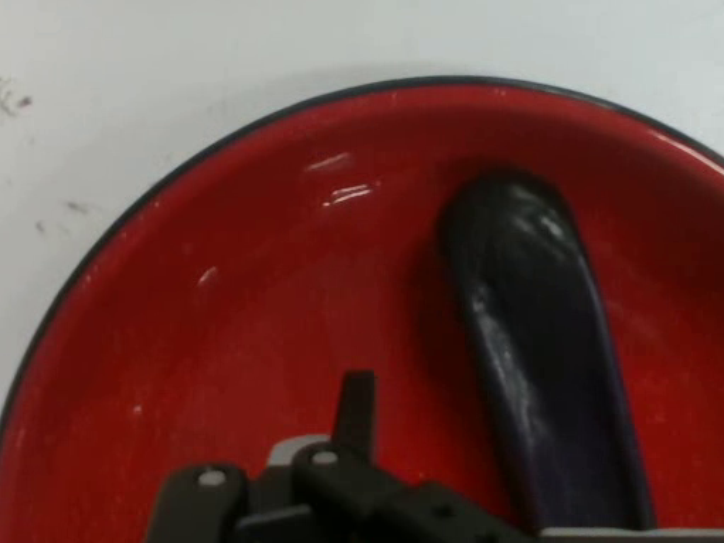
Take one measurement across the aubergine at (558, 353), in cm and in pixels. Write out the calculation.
Real size ≈ 3.5 cm
Endpoints: (480, 376), (611, 339)
Size in pixels = √((611 − 480)² + (376 − 339)²) = 136 px
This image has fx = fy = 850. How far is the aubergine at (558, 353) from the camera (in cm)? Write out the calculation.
Distance = focal length × real size ÷ size in pixels = 850 × 3.5 ÷ 136 = 21.9 cm
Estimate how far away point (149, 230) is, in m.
0.23
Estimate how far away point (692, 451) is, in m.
0.25
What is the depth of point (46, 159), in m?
0.28
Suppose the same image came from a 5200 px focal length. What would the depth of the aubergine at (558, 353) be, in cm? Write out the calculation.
Distance = focal length × real size ÷ size in pixels = 5200 × 3.5 ÷ 136 = 133.8 cm
